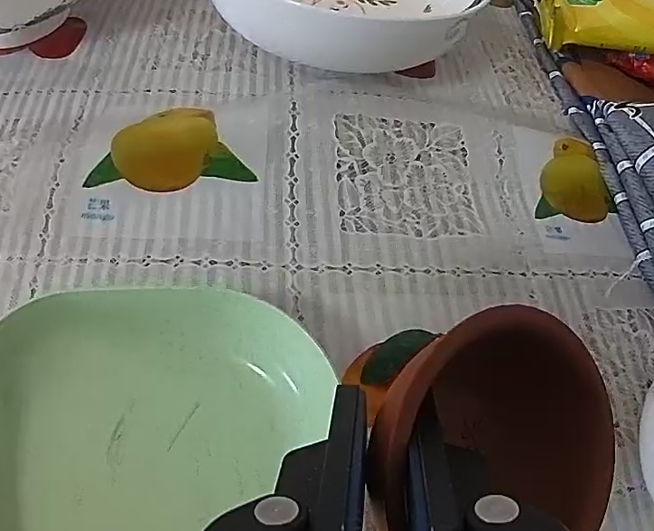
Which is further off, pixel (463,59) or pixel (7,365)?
pixel (463,59)
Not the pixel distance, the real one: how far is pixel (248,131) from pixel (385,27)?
0.092 m
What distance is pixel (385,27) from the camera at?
0.275 m
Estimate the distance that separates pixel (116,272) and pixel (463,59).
0.284 m
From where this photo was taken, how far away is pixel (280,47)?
0.304 m
